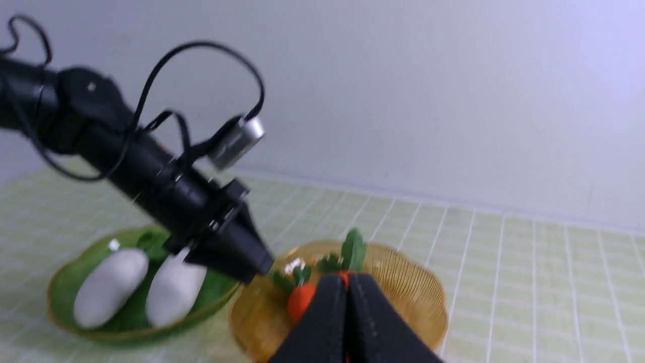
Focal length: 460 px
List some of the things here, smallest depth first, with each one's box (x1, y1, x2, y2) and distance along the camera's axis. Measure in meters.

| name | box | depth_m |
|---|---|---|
| yellow woven basket | [229, 240, 448, 363] | 0.547 |
| white oval vegetable | [146, 248, 207, 327] | 0.549 |
| white oval vegetable | [73, 249, 149, 329] | 0.556 |
| green basket | [47, 225, 240, 344] | 0.559 |
| green vegetable | [341, 228, 367, 272] | 0.614 |
| green vegetable | [316, 253, 342, 274] | 0.615 |

